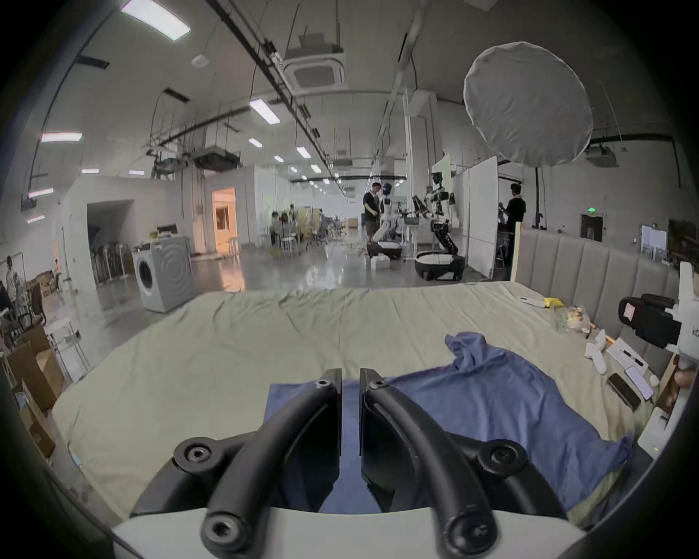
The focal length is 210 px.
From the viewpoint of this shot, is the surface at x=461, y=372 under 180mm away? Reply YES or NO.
NO
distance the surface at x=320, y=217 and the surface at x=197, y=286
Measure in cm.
Roughly 465.4cm in a straight line.
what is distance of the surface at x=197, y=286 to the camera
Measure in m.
Around 3.049m.
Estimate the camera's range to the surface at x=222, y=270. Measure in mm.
It's 4083mm away.
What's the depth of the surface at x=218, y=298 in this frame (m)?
0.973m from the camera.
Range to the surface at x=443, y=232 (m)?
Roughly 2.638m from the viewpoint.
